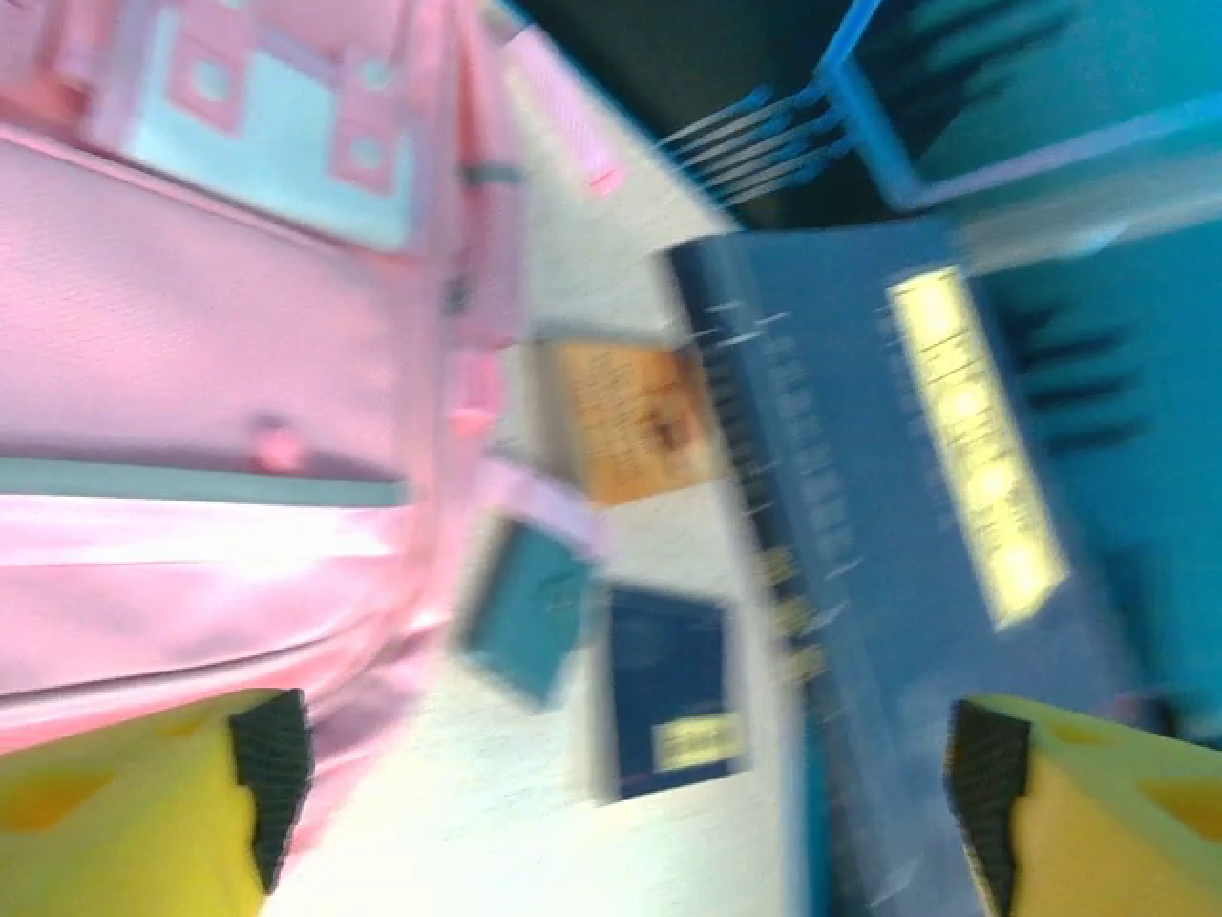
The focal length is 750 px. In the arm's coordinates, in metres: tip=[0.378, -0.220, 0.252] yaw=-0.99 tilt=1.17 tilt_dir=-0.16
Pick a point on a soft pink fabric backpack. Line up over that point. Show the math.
Soft pink fabric backpack: pixel (260, 211)
Where the gripper would land: (59, 693)
Offset right in the image ≈ 0.037 m
Offset up in the image ≈ 0.158 m
Image right, in the arm's axes = (cos(yaw), sin(yaw)) = (cos(-0.99), sin(-0.99)) = (0.549, -0.836)
Image up, in the arm's axes = (-sin(yaw), cos(yaw)) = (0.836, 0.549)
Move = offset right × image right + offset up × image up = 0.037 × (0.549, -0.836) + 0.158 × (0.836, 0.549) = (0.152, 0.056) m
New position = tip + move = (0.378, -0.220) + (0.152, 0.056) = (0.530, -0.164) m
Length of the move = √(0.152² + 0.056²) = 0.162 m
Lined up already (within 0.02 m)? 0.162 ≥ 0.02, so no
